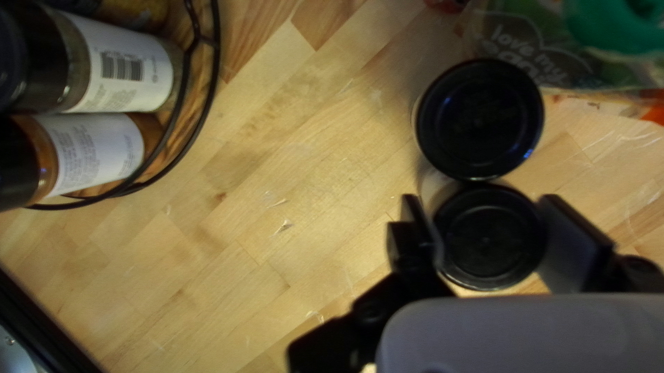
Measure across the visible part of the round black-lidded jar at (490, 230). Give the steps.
Real size ≈ 4.3 cm
Endpoints: (482, 184), (501, 289)
Apparent size = √((501 − 482)² + (289 − 184)²) = 107 px
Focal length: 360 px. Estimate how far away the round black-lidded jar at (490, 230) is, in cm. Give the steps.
Distance = focal length × real size ÷ apparent size = 360 × 4.3 ÷ 107 = 14.5 cm
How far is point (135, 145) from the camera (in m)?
0.215
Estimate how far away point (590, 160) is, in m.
0.224
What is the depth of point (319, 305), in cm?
28.0
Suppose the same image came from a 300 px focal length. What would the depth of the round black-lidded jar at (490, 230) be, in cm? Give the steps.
Distance = focal length × real size ÷ apparent size = 300 × 4.3 ÷ 107 = 12.1 cm
